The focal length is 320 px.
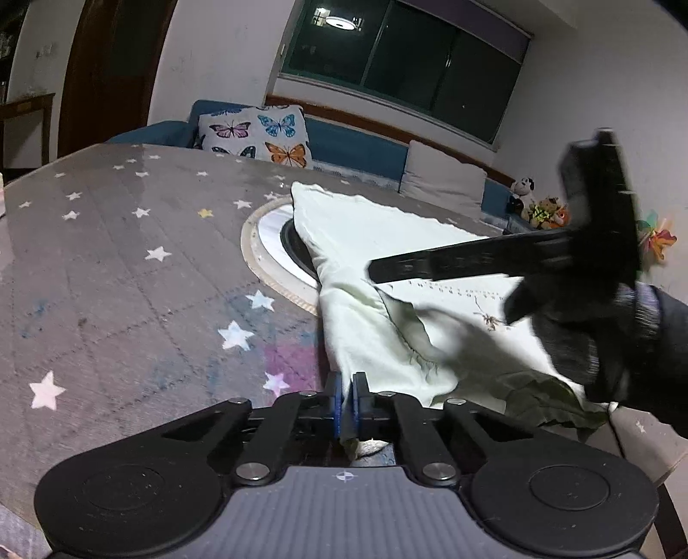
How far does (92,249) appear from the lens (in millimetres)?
215

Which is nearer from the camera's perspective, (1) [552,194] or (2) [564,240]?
(2) [564,240]

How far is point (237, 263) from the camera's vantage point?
267 mm

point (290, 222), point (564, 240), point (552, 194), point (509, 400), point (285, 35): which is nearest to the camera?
point (564, 240)

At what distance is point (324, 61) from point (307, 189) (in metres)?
2.506

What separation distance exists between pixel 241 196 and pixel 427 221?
32.2 cm

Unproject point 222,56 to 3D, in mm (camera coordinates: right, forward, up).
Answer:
(-795, 1477, 1568)

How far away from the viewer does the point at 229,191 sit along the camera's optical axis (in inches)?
16.01

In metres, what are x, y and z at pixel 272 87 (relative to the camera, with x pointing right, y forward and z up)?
(-0.559, 1.956, 1.600)

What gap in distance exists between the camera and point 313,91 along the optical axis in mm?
2166

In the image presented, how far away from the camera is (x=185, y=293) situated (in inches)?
8.41

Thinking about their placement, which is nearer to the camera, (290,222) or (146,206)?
(146,206)

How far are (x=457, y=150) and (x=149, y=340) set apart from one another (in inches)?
118.88

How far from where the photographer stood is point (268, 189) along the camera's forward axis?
1.498ft

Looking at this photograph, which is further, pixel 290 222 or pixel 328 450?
pixel 290 222

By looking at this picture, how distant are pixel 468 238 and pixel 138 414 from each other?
22.40 inches

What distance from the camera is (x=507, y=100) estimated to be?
242.2cm

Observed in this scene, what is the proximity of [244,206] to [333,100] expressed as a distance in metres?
2.385

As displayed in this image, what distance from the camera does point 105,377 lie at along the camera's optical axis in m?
0.135

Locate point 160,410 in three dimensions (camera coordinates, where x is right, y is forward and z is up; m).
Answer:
(-0.096, 0.136, -0.056)

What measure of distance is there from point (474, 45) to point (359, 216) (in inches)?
119.79

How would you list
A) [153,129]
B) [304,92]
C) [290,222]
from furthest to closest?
[304,92]
[153,129]
[290,222]

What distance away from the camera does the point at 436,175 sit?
1859 millimetres
